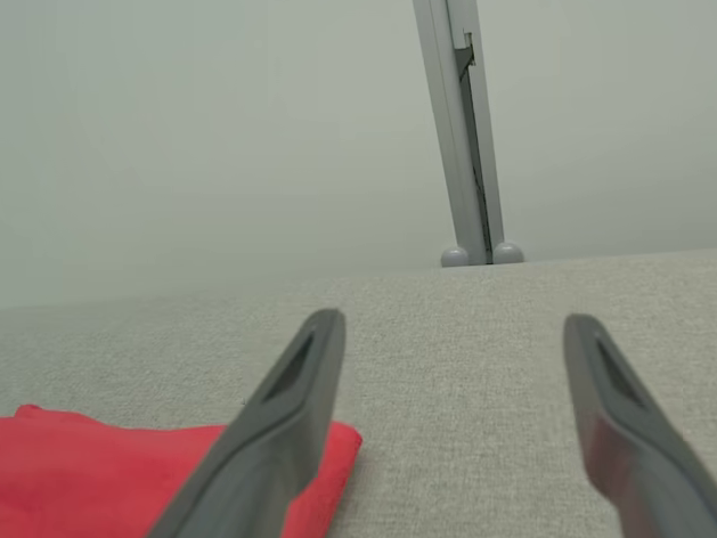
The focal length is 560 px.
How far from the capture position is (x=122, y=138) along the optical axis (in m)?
0.812

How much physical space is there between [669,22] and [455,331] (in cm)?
43.2

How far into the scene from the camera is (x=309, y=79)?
27.13 inches

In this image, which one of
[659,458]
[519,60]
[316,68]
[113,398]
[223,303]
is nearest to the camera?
[659,458]

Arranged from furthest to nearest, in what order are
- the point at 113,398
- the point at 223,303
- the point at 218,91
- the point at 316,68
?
the point at 218,91 → the point at 316,68 → the point at 223,303 → the point at 113,398

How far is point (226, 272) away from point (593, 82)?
573 millimetres

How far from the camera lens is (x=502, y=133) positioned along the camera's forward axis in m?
0.646

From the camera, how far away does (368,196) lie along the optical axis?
0.740 metres

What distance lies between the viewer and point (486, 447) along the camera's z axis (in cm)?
24.9

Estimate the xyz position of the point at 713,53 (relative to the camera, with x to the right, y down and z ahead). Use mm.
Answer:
(365, -228, 530)

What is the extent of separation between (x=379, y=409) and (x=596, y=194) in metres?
0.474

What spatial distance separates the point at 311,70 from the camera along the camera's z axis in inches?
26.88

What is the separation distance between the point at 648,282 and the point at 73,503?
1.114ft

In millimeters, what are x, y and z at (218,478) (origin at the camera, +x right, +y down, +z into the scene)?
(-17, 26, 72)

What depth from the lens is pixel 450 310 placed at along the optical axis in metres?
0.372

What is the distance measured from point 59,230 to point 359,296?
68.0cm

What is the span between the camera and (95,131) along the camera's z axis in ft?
2.692

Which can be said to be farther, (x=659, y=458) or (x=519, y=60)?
(x=519, y=60)

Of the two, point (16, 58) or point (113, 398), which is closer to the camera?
point (113, 398)

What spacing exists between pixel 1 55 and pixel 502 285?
0.752m

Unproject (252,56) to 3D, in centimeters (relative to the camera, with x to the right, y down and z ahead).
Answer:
(-12.2, -25.0, 69.8)

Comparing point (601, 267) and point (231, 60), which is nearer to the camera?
point (601, 267)

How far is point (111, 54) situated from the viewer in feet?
2.482
